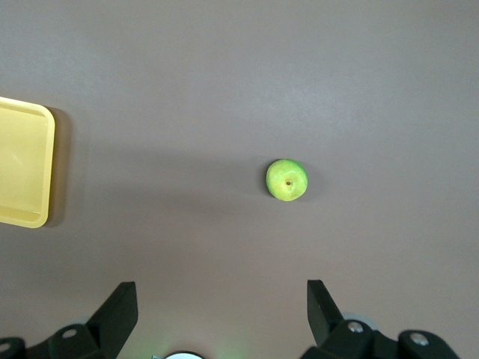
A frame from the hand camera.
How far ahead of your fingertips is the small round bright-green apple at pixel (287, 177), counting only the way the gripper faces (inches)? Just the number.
15.0
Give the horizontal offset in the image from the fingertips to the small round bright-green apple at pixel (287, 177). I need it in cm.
right: 9.9
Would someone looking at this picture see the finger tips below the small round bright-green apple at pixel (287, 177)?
yes
